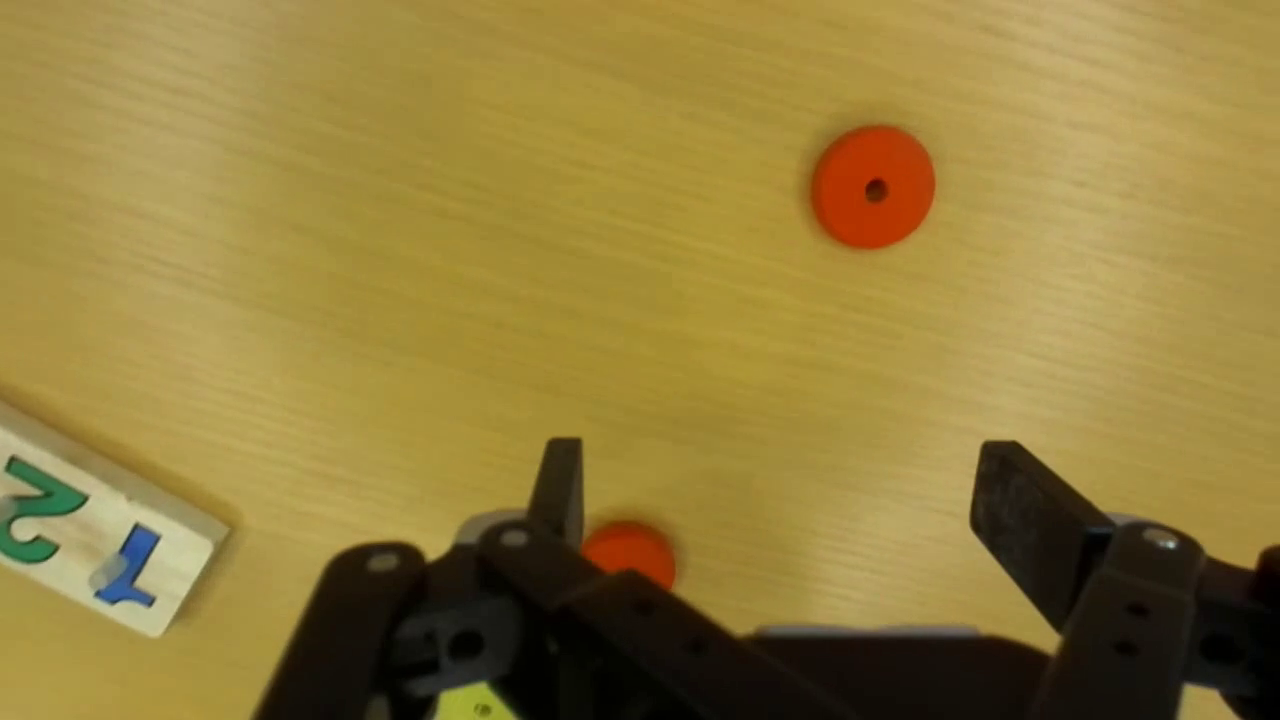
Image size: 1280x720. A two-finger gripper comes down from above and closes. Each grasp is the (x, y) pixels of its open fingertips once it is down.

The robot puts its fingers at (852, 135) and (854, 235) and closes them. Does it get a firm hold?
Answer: No

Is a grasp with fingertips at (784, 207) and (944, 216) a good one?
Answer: Yes

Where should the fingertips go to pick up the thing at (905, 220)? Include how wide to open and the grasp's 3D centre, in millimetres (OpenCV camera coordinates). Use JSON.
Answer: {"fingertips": [[826, 271], [912, 93]], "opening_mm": 59, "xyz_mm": [71, -56, 232]}

